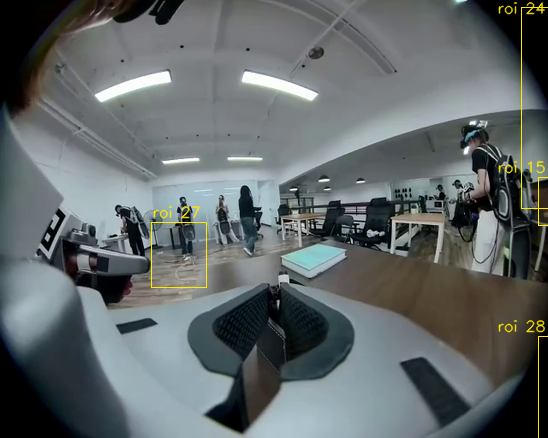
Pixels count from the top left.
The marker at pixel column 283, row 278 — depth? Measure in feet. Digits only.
0.6
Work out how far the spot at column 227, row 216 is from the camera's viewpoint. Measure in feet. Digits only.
12.6
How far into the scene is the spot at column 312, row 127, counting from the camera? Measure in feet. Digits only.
10.8
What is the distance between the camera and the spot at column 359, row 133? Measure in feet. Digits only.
6.9
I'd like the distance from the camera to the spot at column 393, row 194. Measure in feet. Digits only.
11.7
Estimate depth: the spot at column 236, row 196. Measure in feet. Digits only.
16.9
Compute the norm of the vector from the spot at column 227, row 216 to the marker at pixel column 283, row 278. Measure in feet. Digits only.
12.9
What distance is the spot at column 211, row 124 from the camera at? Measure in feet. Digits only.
10.4
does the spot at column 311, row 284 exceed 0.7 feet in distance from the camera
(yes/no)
Yes.
